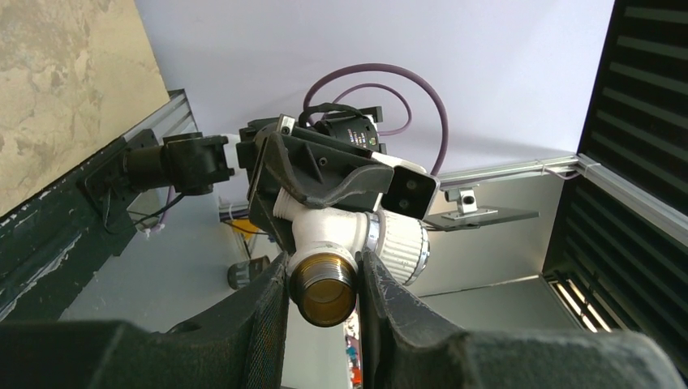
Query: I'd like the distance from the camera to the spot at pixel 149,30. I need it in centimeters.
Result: 67.5 cm.
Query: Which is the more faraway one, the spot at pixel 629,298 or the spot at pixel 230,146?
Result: The spot at pixel 629,298.
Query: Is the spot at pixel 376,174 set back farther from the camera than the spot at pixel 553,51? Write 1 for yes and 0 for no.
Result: 0
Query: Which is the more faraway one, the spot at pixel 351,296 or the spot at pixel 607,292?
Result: The spot at pixel 607,292.
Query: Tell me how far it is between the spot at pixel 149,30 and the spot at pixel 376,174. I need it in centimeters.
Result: 66.3 cm.
